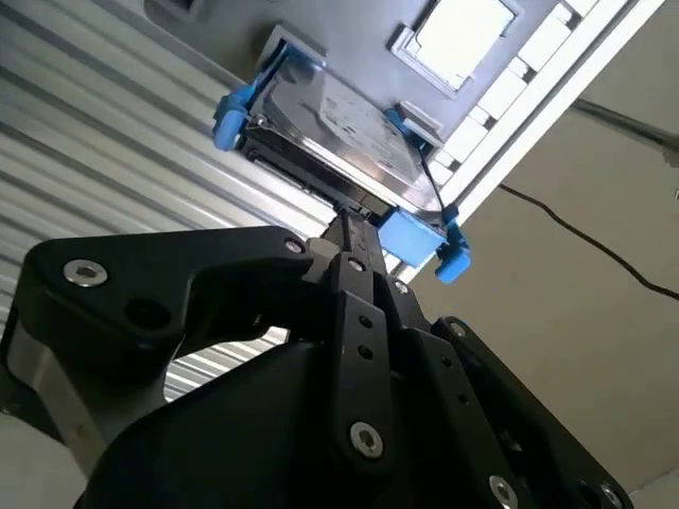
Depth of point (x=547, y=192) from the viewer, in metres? The camera is separated from point (x=547, y=192) by 1.20 m.
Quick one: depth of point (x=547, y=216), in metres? From the lens, point (x=547, y=216) is about 1.25 m away.
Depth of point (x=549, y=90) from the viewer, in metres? Looking through the camera, point (x=549, y=90) is about 0.30 m away.
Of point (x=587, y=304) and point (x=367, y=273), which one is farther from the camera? Of point (x=367, y=273) and point (x=587, y=304), the one farther from the camera is point (x=587, y=304).
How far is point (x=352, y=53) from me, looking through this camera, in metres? From where the picture was taken, point (x=352, y=53) is about 0.27 m away.
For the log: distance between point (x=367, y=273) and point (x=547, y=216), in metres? A straight line from point (x=367, y=273) to point (x=547, y=216) would be 1.30 m long.
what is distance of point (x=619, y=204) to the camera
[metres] The distance between the lens and point (x=619, y=204) is 1.23 m.
